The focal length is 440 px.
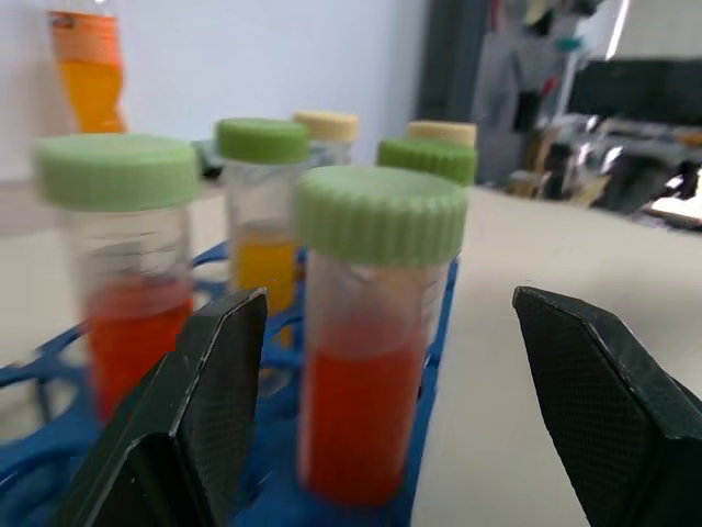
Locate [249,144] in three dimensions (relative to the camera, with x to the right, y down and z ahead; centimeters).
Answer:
(-3.6, -4.2, 14.9)

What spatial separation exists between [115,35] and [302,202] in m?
0.473

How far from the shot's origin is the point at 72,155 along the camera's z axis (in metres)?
0.089

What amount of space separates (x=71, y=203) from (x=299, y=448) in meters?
0.080

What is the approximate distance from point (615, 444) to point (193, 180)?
0.101 m

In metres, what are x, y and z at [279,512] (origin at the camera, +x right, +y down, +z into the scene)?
(-0.017, 0.056, 0.098)

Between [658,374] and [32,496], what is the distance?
0.443 feet

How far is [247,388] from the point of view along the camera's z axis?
9.1cm

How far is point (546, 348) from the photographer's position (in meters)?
0.086

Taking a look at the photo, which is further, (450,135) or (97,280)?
(450,135)

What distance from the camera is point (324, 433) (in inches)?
4.15

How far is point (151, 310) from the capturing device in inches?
4.24

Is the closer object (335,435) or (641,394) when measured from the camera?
(641,394)

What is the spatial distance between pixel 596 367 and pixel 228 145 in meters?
0.129

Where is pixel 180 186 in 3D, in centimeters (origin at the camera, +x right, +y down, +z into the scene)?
(-4.0, -1.8, 10.0)

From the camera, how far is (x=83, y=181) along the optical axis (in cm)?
8.8

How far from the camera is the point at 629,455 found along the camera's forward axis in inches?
2.44

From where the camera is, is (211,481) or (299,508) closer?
(211,481)

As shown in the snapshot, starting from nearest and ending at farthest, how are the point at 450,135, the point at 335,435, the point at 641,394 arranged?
1. the point at 641,394
2. the point at 335,435
3. the point at 450,135

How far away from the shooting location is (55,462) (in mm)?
110

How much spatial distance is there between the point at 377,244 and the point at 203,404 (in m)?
0.041

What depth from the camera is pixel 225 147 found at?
0.150 metres

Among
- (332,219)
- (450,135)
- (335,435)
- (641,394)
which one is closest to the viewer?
(641,394)
